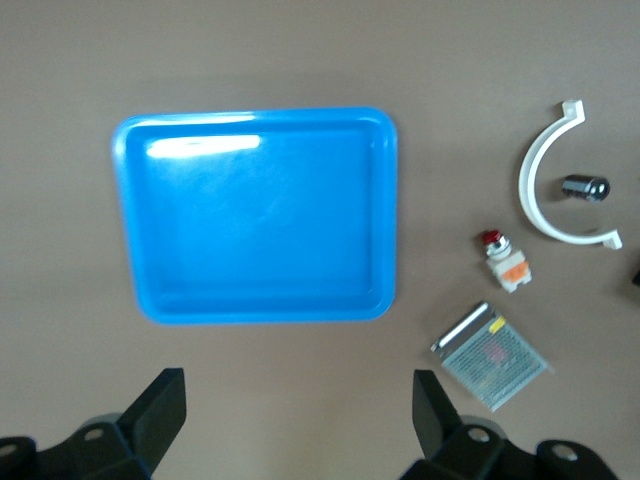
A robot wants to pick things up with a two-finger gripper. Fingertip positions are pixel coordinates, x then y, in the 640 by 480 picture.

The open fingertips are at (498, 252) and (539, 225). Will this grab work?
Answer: No

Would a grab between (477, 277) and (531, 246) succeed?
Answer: Yes

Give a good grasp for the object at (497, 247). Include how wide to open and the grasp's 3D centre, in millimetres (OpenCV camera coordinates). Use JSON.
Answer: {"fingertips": [[481, 270], [522, 246]], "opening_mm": 61, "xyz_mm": [238, 19, 513]}

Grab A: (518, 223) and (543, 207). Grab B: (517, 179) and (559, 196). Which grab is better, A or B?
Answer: A

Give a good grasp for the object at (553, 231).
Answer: [[513, 210], [537, 199]]

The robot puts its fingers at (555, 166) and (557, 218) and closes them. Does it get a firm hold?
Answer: No

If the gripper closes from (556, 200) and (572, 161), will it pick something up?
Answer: No

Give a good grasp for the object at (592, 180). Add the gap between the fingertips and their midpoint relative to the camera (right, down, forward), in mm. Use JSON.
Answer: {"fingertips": [[574, 206], [587, 166]], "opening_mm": 51, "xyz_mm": [320, -71, 477]}

